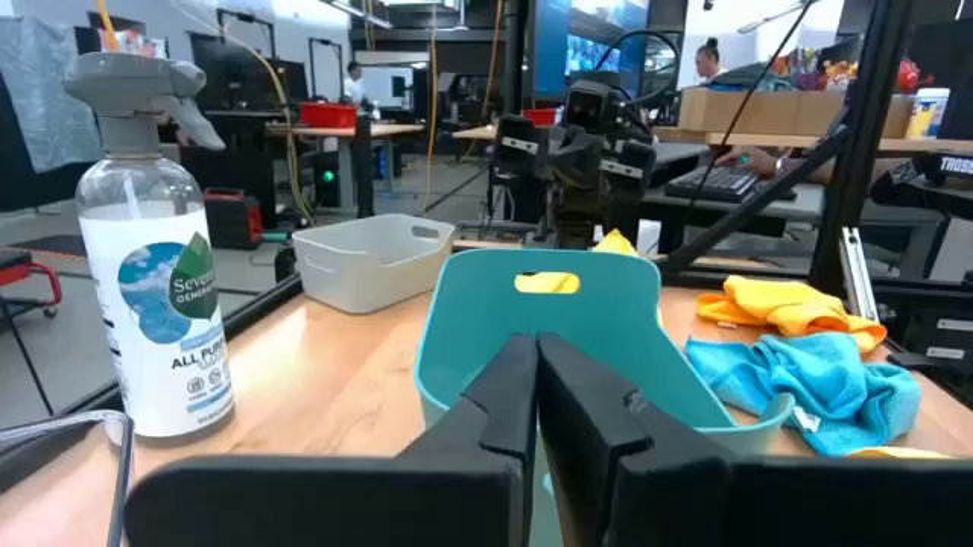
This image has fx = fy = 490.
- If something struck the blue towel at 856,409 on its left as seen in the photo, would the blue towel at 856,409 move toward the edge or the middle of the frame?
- the edge
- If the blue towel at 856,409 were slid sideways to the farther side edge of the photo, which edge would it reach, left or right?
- left
